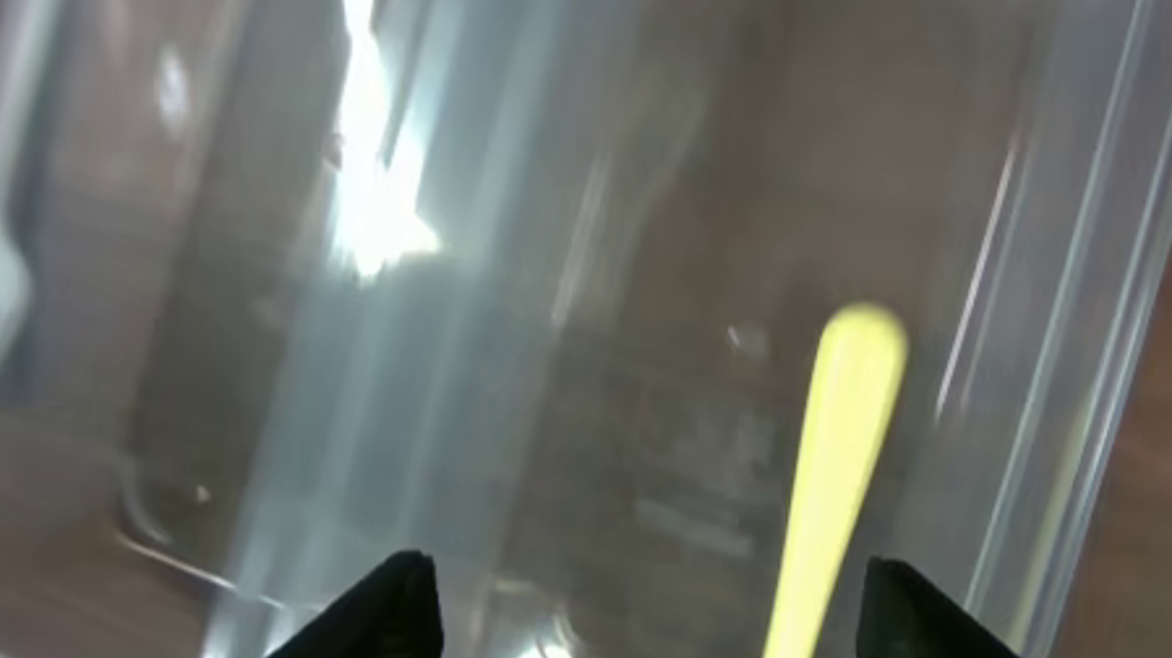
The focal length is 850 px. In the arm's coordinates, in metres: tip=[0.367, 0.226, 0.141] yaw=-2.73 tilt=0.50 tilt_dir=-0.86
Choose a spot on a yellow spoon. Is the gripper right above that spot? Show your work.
Yellow spoon: pixel (831, 471)
Going straight down, the gripper lands at: (735, 432)
Offset right in the image ≈ 0.027 m
Offset up in the image ≈ -0.008 m
Image right, in the arm's axes = (cos(yaw), sin(yaw)) = (cos(-2.73), sin(-2.73)) = (-0.916, -0.400)
Image up, in the arm's axes = (-sin(yaw), cos(yaw)) = (0.400, -0.916)
Move = offset right · image right + offset up · image up = 0.027 · (-0.916, -0.400) + (-0.008) · (0.400, -0.916) = (-0.028, -0.003) m
New position = tip + move = (0.367, 0.226) + (-0.028, -0.003) = (0.339, 0.223) m
Length of the move = √((-0.028)² + (-0.003)²) = 0.028 m
Lined up (within 0.02 m)? 0.028 ≥ 0.02, so no
